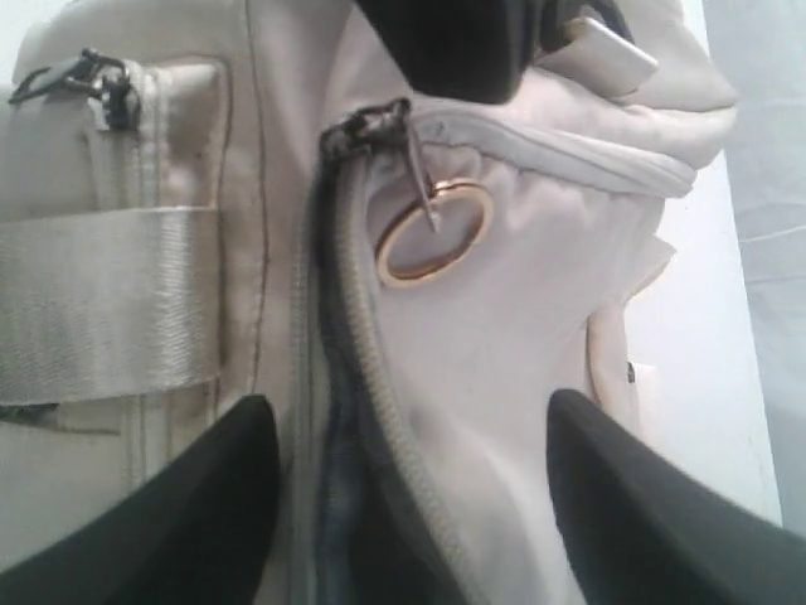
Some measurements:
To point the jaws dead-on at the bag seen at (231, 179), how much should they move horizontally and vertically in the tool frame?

3.3 cm to the left and 5.0 cm up.

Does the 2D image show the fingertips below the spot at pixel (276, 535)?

No.

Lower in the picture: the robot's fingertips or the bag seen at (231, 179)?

The robot's fingertips.

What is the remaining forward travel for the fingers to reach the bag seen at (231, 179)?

1.4 cm.

